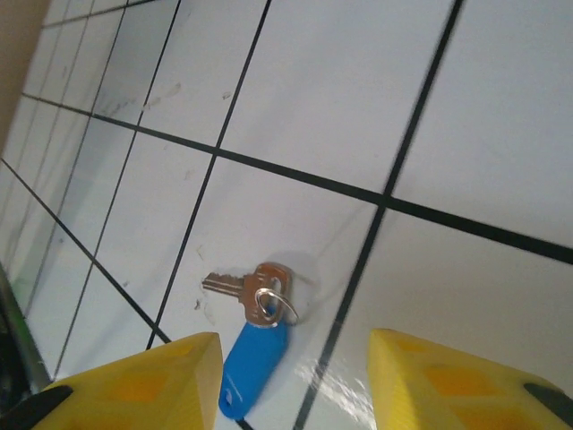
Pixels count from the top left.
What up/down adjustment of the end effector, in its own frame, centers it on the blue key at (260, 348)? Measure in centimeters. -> down by 3.2 cm
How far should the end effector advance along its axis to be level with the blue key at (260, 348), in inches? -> 1.2 in
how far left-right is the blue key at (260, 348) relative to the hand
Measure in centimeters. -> left by 1.2 cm
